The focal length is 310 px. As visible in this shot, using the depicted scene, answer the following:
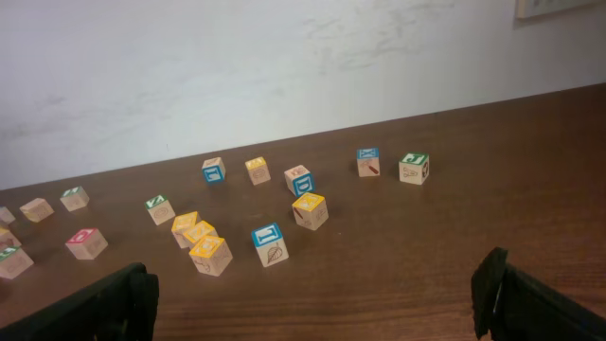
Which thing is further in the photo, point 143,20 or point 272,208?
point 143,20

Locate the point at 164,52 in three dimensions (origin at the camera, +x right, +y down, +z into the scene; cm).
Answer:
(-25.0, -21.5, 56.1)

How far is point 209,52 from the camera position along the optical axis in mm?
559

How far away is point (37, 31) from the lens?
55.2cm

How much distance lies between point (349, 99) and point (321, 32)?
13.3 cm

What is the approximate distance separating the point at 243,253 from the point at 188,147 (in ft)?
1.219

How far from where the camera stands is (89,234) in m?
0.418

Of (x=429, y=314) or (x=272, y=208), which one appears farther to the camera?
(x=272, y=208)

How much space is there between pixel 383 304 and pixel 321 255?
3.46 inches

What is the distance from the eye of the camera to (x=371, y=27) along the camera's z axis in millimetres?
524

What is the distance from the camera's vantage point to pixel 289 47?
548 millimetres

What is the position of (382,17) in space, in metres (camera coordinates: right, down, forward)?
(0.138, -0.256, 0.515)

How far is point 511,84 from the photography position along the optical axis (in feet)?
1.843

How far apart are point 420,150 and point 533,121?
0.615ft

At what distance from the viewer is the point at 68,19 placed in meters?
0.540

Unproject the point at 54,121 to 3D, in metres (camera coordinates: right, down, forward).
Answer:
(-0.520, -0.101, 0.643)

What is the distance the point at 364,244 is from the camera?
0.337m

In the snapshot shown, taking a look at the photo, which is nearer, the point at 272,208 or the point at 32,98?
the point at 272,208

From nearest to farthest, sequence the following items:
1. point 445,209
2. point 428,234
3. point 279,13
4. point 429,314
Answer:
point 429,314
point 428,234
point 445,209
point 279,13

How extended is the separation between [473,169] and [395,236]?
168mm

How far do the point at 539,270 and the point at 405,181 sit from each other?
0.593 ft

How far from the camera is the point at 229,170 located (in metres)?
0.565

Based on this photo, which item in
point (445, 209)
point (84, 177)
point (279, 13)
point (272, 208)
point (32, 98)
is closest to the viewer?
point (445, 209)
